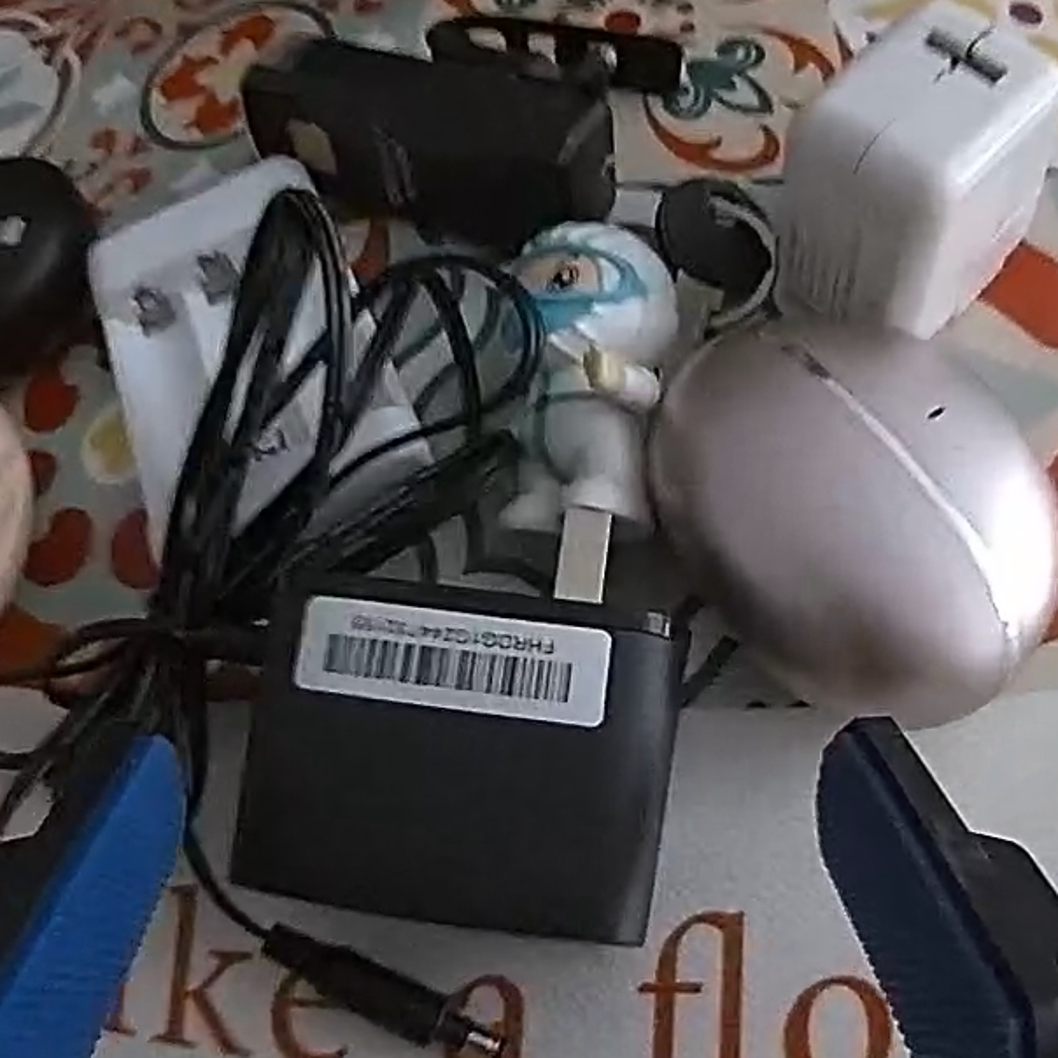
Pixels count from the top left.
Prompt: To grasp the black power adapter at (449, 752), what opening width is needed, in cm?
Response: Around 5.1 centimetres, I'd say.

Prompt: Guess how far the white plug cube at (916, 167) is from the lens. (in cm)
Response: The camera is 13.6 centimetres from the white plug cube at (916, 167).

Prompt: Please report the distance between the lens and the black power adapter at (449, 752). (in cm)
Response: Maybe 12.4 centimetres.

